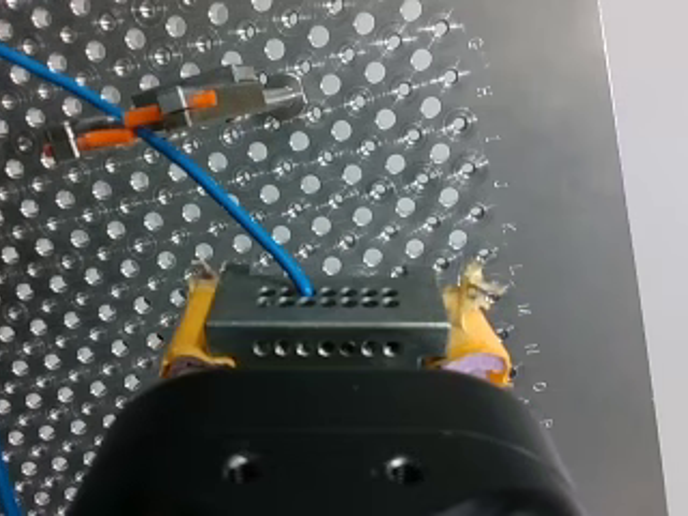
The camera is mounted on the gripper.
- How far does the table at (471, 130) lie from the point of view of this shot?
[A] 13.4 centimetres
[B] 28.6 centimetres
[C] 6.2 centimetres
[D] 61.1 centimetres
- [B] 28.6 centimetres
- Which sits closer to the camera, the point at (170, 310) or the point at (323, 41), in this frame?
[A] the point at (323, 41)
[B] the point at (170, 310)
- [A] the point at (323, 41)
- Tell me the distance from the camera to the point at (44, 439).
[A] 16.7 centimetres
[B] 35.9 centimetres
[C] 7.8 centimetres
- [B] 35.9 centimetres
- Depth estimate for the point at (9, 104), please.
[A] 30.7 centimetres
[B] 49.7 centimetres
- [A] 30.7 centimetres
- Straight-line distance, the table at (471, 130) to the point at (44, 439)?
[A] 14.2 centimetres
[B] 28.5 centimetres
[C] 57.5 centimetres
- [B] 28.5 centimetres
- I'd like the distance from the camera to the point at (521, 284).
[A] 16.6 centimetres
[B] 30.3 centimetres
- [B] 30.3 centimetres
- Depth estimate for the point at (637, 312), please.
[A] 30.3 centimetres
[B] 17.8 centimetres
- [A] 30.3 centimetres
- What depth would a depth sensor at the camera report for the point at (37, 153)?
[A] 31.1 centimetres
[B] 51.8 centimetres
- [A] 31.1 centimetres
